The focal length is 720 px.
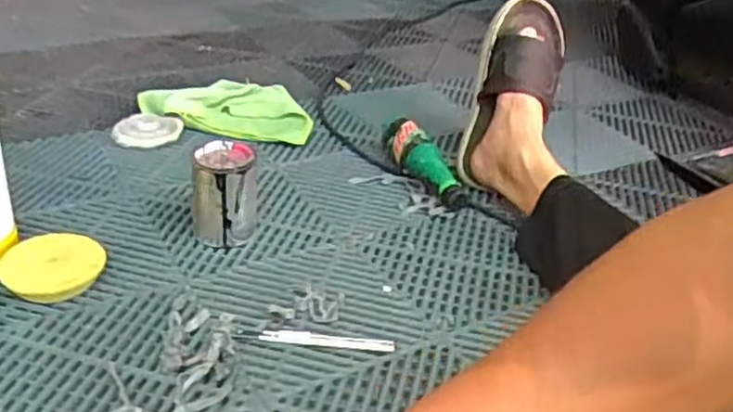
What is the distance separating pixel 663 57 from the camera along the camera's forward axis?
4.315ft

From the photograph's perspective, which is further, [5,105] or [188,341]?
[5,105]

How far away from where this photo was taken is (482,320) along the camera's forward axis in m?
0.753

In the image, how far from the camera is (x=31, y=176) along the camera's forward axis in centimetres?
90.7

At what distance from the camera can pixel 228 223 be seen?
82.3 centimetres

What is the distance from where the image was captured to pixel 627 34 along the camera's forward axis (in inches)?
52.27

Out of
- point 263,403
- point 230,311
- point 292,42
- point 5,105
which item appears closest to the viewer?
point 263,403

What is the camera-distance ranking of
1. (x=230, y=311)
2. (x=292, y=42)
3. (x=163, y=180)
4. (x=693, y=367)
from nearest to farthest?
(x=693, y=367) → (x=230, y=311) → (x=163, y=180) → (x=292, y=42)

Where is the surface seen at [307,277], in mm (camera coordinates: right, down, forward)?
(-64, 78, 780)

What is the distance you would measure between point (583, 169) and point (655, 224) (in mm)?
770

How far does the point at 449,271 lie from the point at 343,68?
602 mm

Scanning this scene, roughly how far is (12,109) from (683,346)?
1.040 m

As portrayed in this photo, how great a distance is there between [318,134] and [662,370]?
83.3 cm

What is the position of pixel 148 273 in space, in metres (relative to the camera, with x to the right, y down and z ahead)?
(-0.235, 0.073, 0.776)

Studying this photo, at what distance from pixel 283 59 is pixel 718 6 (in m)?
0.760

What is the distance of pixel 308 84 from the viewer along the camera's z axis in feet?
4.045

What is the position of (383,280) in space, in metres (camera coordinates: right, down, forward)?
(0.019, 0.083, 0.799)

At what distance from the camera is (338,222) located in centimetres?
88.9

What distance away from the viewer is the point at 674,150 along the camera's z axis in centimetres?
116.6

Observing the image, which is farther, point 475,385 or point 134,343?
point 134,343

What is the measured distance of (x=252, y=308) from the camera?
0.731 metres

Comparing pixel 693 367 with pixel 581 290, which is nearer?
pixel 693 367

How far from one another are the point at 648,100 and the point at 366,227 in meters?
0.700
